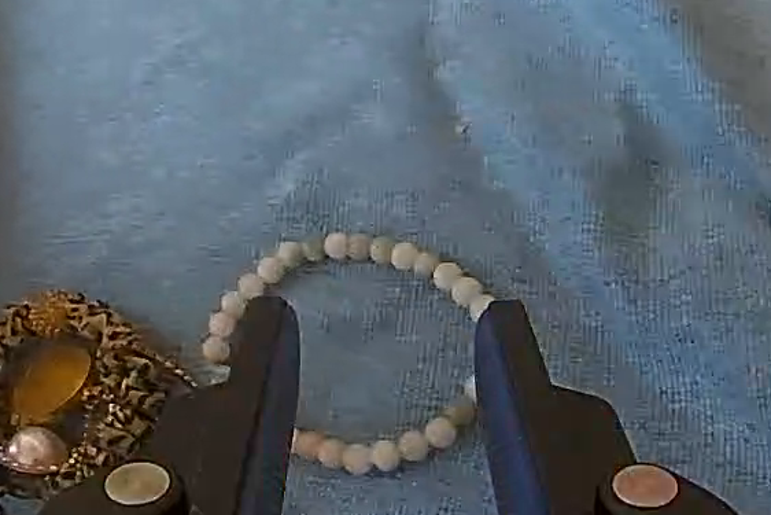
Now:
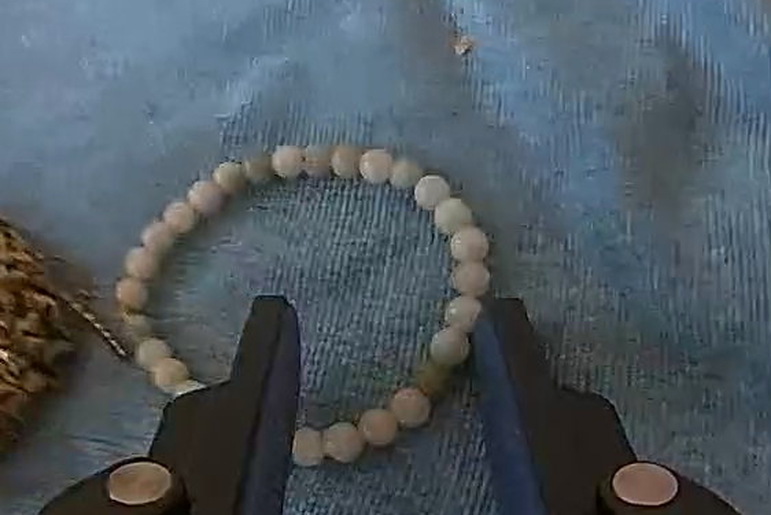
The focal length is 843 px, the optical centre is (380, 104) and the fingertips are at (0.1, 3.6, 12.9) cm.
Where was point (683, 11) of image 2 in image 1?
[639, 78]
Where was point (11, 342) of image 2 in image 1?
[117, 397]
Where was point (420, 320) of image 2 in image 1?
[439, 349]
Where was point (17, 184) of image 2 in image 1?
[110, 274]
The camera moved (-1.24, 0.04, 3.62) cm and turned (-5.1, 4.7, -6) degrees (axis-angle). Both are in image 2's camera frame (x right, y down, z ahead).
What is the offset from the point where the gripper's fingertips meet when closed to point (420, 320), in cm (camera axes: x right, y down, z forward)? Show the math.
Match in image 1: (439, 349)
Lens distortion: small
Corrected for the turn = (439, 349) rotated by (5.1, -4.7, 6) degrees = (348, 270)
Parallax in x = 348 - 420 = -72 px
Pixels from centre = 348 - 380 = -32 px
Depth = (focal length * move right - pixels from centre * move ahead) / parallax = (843 * (-1.24) - (-32) * 3.62) / (-72) = (-1045.32 - (-115.84)) / (-72) = -929.48 / (-72) = 12.9 cm
Right of the camera = (x - centre x) * depth / focal length = (420 - 380) * 12.9 / 843 = 0.6 cm
Down from the camera = (y - centre y) * depth / focal length = (320 - 104) * 12.9 / 843 = 3.3 cm
Offset = (right, down, depth) - fingertips = (0.6, 3.3, 12.9) - (0.1, 3.6, 12.9) = (0.5, -0.3, 0.0) cm
Is that point where the fingertips would close? yes
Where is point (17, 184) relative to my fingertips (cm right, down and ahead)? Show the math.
Match in image 1: (110, 274)
Lens distortion: too large to triangulate
Depth by eye ≈ 17.0 cm
Right of the camera ≈ -7.9 cm
Down from the camera ≈ 1.7 cm
Offset = (right, down, depth) - fingertips = (-7.9, 1.7, 17.0) - (0.1, 3.6, 12.9) = (-8.0, -1.9, 4.1) cm
Is that point where the fingertips would close? no
